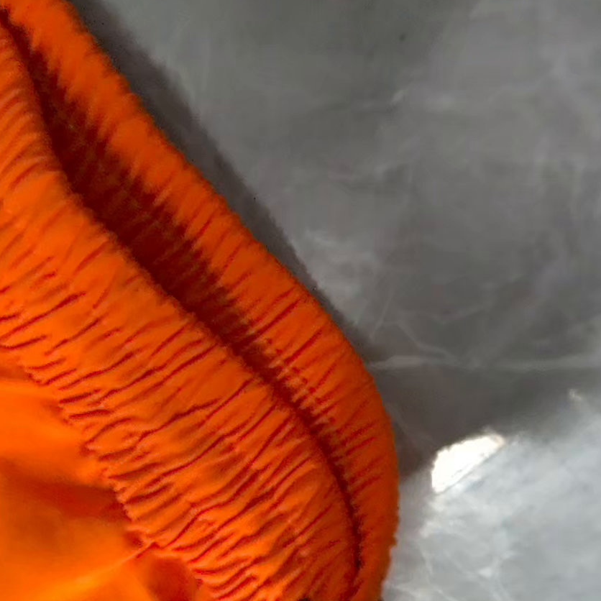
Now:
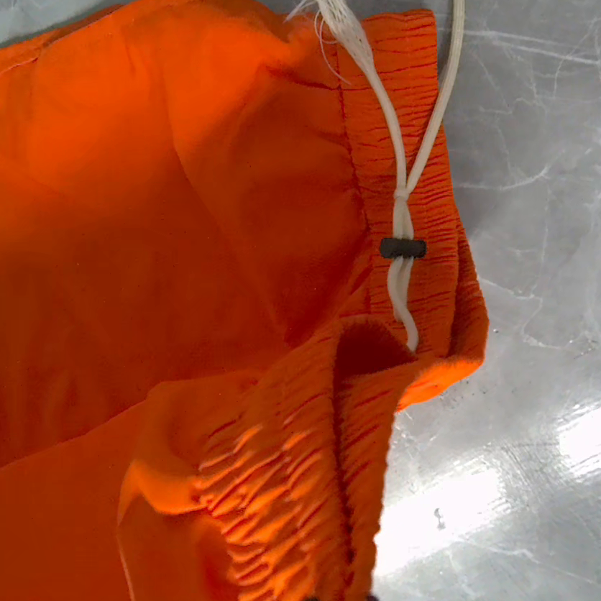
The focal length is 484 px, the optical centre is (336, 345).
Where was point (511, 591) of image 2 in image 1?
out of view
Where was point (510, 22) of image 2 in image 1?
out of view
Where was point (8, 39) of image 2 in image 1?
out of view
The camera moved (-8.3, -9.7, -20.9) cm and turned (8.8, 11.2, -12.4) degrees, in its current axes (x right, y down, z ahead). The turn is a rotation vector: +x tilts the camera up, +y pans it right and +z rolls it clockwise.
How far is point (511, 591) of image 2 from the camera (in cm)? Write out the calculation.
In image 1: out of view, so can't triangulate
Estimated depth ≈ 30.4 cm
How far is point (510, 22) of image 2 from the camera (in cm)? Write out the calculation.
In image 1: out of view, so can't triangulate
Estimated depth ≈ 22.7 cm
